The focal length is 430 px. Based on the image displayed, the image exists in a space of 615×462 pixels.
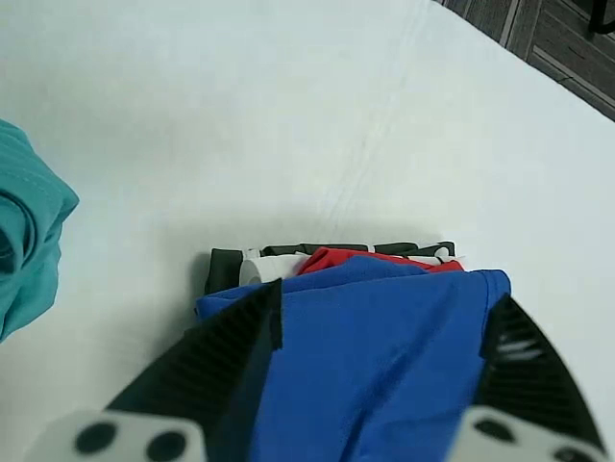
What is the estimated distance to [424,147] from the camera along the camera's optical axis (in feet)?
0.999

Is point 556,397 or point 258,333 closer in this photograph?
point 556,397

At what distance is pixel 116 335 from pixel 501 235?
26.1cm

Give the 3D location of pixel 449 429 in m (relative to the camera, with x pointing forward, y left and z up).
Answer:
(0.213, -0.065, -0.097)

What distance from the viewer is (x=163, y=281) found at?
0.783 feet

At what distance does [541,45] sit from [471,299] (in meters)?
1.391

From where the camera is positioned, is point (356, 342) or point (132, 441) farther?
point (356, 342)

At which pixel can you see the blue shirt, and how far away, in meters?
(384,346), 0.203 meters

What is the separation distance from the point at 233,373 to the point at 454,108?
279 millimetres

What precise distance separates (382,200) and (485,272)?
0.082m

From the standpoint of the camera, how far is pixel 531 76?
0.346m

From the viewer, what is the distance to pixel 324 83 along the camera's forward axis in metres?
0.284

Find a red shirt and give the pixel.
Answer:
(330,258)

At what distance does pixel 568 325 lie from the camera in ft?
1.085

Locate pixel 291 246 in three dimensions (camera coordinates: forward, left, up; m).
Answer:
(0.253, 0.015, -0.009)

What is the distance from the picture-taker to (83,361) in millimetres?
222

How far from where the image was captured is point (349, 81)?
0.953 ft

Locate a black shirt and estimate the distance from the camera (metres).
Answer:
[226,265], 0.233 metres

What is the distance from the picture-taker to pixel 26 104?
0.744ft

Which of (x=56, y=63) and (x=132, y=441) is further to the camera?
(x=56, y=63)
